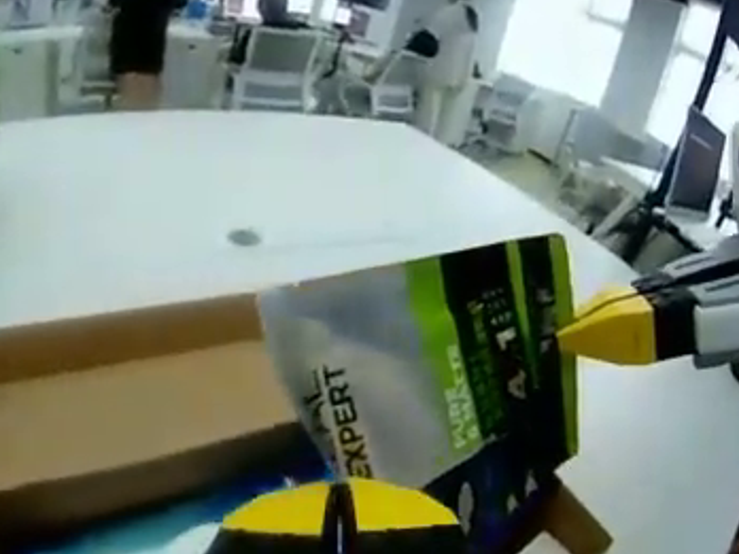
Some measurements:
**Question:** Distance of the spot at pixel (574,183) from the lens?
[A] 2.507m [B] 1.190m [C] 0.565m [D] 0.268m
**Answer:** A

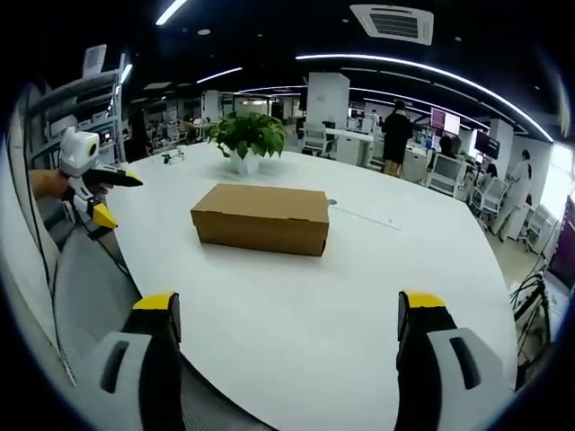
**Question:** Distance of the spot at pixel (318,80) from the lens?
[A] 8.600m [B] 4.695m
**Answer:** B

